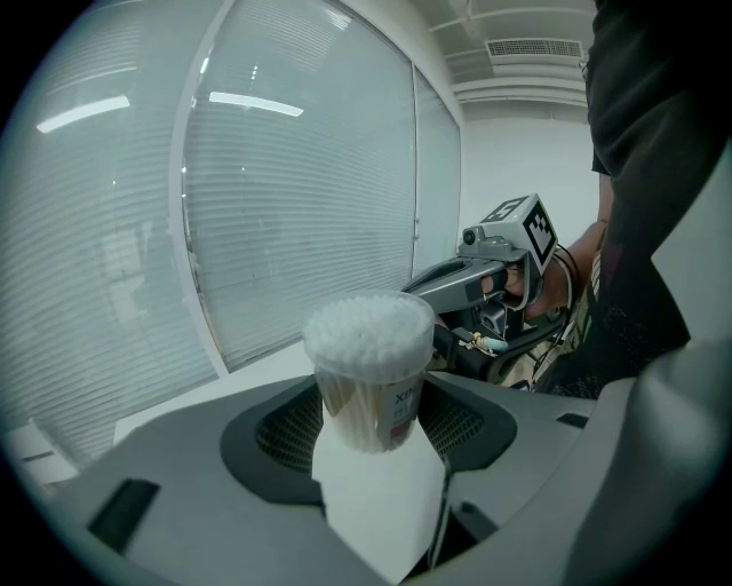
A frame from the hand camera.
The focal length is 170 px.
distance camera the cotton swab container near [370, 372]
The distance from the camera to the cotton swab container near [370, 372] is 53 mm.

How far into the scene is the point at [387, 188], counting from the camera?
The distance from the camera to the point at [387, 188] comes out to 736 mm.

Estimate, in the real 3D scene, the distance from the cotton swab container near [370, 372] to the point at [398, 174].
As the crow flies, the cotton swab container near [370, 372] to the point at [398, 174] is 962 mm.

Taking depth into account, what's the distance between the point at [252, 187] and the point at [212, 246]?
The distance separating the point at [252, 187] and the point at [212, 246] is roughly 186 mm.

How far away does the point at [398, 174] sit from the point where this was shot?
The distance from the camera to the point at [398, 174] comes out to 767 mm.

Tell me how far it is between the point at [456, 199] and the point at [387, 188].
Measured point to point, the point at [456, 199] and the point at [387, 188] are 1191 mm apart.

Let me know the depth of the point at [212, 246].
From where the picture was taken, the point at [212, 246] is about 338 mm away.

